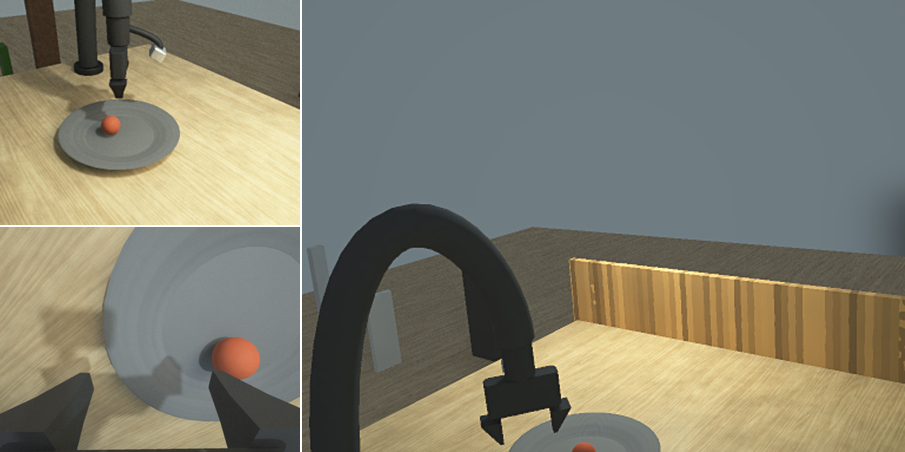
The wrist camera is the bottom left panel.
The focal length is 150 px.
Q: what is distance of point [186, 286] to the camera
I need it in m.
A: 0.133 m.
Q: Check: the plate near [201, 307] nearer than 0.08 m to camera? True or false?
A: False.
